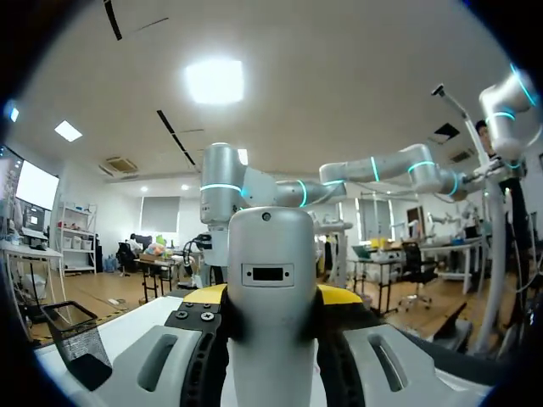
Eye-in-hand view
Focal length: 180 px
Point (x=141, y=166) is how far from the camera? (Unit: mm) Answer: I'd say 3184 millimetres.
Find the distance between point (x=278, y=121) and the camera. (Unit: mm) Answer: About 2361 millimetres from the camera.
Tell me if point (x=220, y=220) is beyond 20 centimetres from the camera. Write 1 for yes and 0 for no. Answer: 1
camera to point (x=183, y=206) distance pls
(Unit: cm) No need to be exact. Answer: 498 centimetres, roughly.
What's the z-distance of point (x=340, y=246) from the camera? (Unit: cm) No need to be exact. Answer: Its depth is about 216 centimetres.
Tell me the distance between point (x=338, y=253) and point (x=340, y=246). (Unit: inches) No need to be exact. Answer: About 4 inches.
